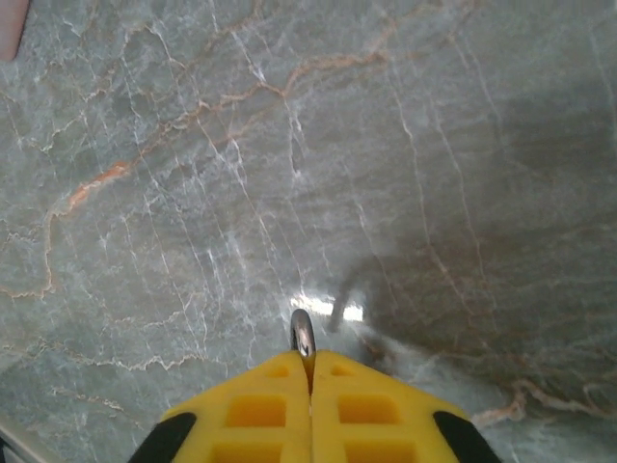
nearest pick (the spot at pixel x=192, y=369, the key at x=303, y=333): The key at x=303, y=333
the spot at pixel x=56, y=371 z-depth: 22.4 centimeters
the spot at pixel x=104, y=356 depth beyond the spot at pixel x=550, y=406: 10.4 centimeters
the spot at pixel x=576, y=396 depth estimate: 8.4 centimeters
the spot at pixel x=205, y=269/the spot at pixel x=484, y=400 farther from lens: The spot at pixel x=205, y=269
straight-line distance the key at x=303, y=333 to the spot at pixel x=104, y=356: 14.4 centimeters
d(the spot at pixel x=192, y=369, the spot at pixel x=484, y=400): 11.2 centimeters
